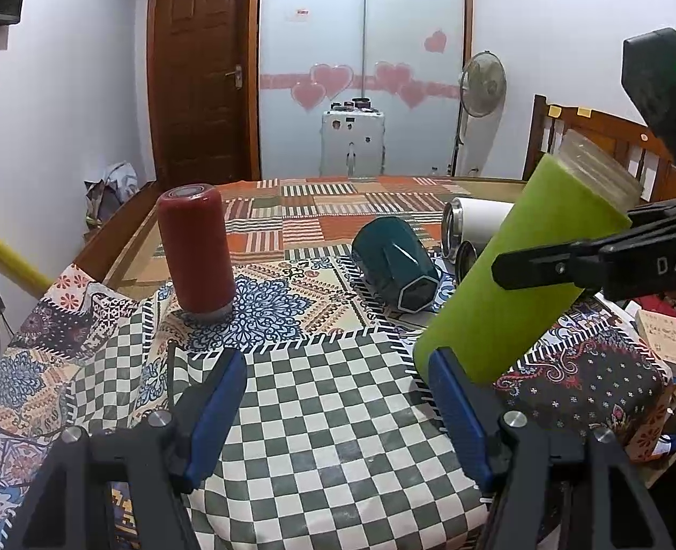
- Give me the depth of the surface at (x=576, y=95).
[A] 113.1 cm
[B] 190.6 cm
- [A] 113.1 cm
- What's the 3D distance the surface at (x=338, y=226) to the surface at (x=243, y=517)?
[A] 40.1 cm
[B] 18.8 cm
[C] 183.8 cm
[D] 85.9 cm
- [D] 85.9 cm
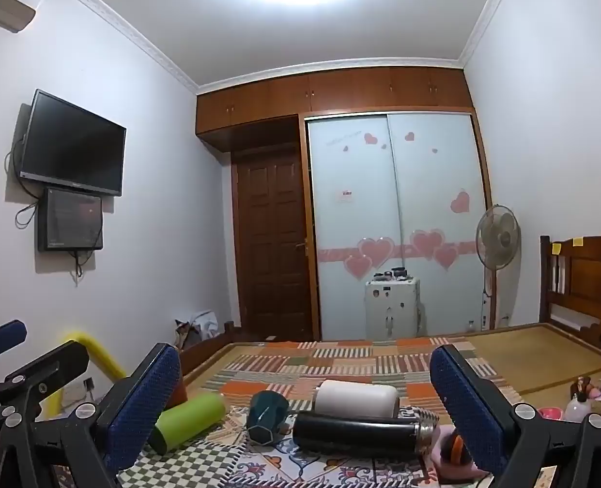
- Give me the depth of the surface at (x=430, y=199).
[A] 155.7 cm
[B] 223.3 cm
- [B] 223.3 cm
- What's the 3D distance the surface at (x=139, y=290) to the surface at (x=111, y=420)?
[A] 95.7 cm
[B] 194.6 cm
- [B] 194.6 cm
